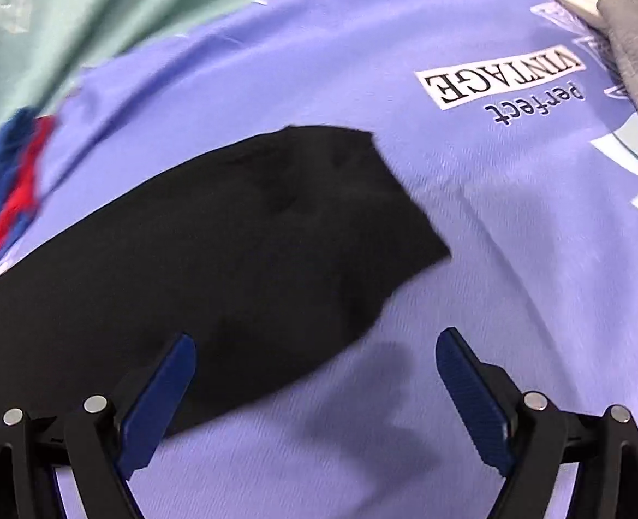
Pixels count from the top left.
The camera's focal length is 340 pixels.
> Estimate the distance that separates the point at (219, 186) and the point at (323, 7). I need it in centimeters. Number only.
18.8
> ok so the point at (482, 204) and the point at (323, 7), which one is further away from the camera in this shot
point at (323, 7)
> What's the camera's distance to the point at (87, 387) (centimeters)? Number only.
14.4
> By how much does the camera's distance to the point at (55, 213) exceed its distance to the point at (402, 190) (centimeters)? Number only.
4.0
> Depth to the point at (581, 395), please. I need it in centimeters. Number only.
10.2
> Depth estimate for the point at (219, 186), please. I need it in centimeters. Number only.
17.7
